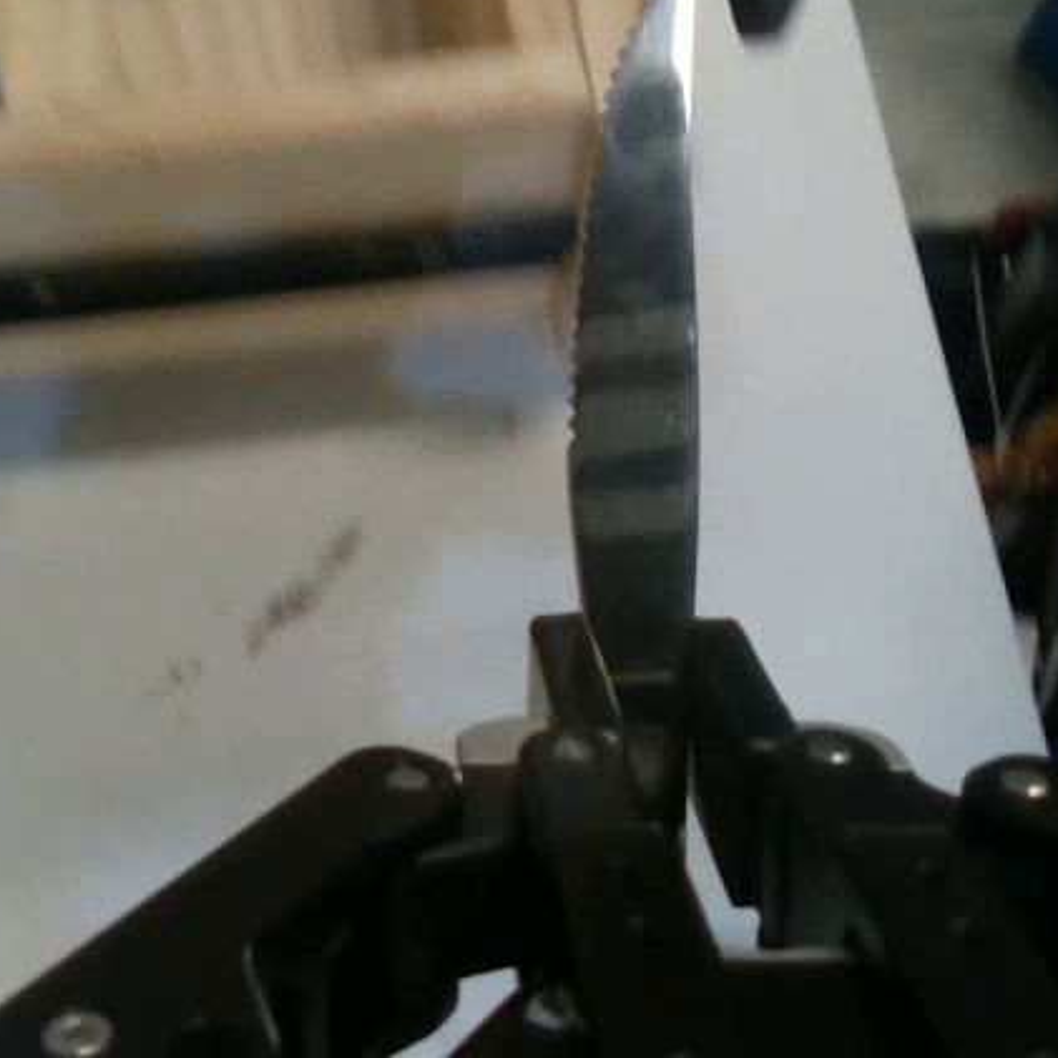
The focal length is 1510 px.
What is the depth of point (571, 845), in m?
0.118
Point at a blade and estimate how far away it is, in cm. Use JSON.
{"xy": [632, 453], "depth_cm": 17.9}
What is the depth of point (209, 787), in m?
0.391
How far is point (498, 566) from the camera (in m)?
0.415
